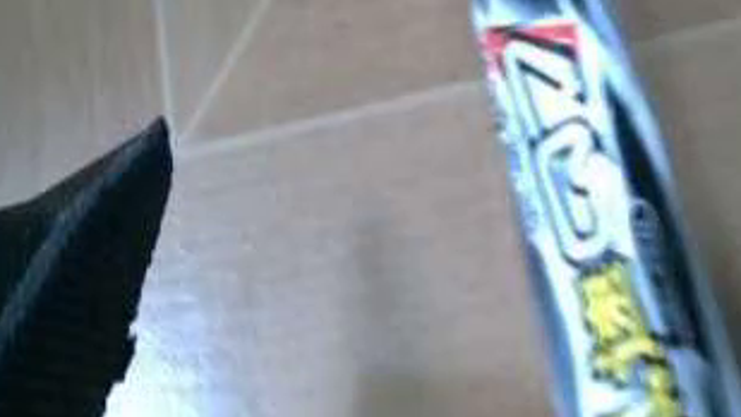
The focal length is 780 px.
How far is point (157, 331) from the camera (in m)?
0.198
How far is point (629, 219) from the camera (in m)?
0.169
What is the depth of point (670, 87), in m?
0.218
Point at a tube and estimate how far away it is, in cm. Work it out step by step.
Position in the image: (607, 327)
Edge pixels: (517, 208), (671, 160)
Span in the image = √((671 - 517)² + (208 - 160)²) = 161 px
Actual span ≈ 3.6 cm
Depth = focal length × actual span / span in the image = 780 × 3.6 / 161 = 17.4 cm
